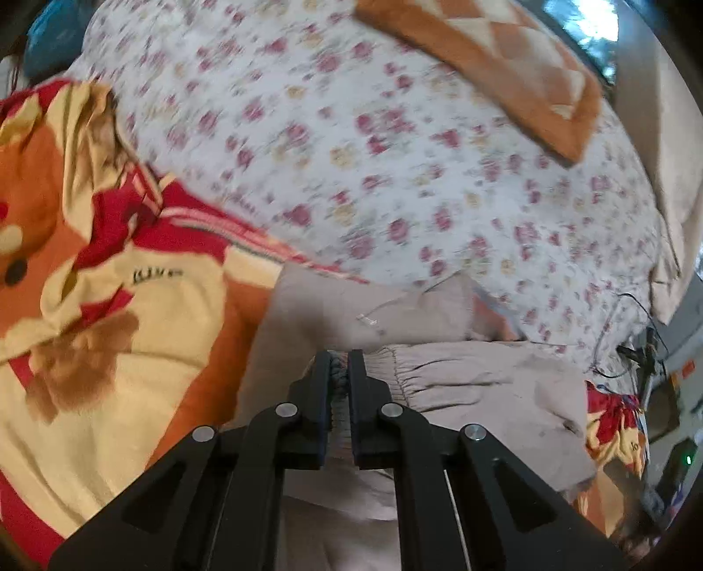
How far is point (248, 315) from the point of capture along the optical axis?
21.1 centimetres

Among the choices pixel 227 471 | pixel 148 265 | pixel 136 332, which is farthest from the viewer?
pixel 148 265

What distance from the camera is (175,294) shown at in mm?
189

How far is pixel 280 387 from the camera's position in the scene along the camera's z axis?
15.3cm

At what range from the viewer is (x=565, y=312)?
0.350 meters

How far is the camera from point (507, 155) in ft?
0.942

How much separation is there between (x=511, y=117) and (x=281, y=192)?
0.322 metres

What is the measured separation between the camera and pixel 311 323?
212 millimetres

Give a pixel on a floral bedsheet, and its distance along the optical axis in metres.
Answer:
[374, 154], 0.274 metres

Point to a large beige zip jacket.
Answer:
(462, 387)

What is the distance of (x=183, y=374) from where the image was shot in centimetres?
15.0

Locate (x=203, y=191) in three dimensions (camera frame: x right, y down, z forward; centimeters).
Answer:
(-15.8, -11.1, 27.2)

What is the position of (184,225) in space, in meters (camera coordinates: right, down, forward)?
(-0.168, -0.066, 0.255)

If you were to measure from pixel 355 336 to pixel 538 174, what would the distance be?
355 mm

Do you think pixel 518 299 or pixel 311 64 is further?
pixel 518 299

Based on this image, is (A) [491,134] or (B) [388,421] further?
(A) [491,134]

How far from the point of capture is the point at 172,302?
0.183 m

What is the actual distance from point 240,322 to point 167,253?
11.0 centimetres

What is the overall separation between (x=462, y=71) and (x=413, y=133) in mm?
120

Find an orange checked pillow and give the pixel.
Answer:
[505,66]
